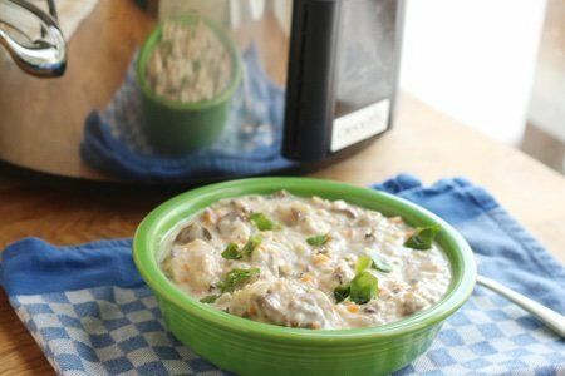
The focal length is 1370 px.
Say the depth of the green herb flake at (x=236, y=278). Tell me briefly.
66.2 cm, roughly.
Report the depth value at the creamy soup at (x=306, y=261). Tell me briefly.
I'd estimate 69.1 cm.
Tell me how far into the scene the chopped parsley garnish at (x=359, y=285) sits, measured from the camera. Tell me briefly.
Somewhere near 65.8 cm.
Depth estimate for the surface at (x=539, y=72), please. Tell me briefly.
Somewhere near 97.3 cm.
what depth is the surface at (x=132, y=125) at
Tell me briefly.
76.1 cm.
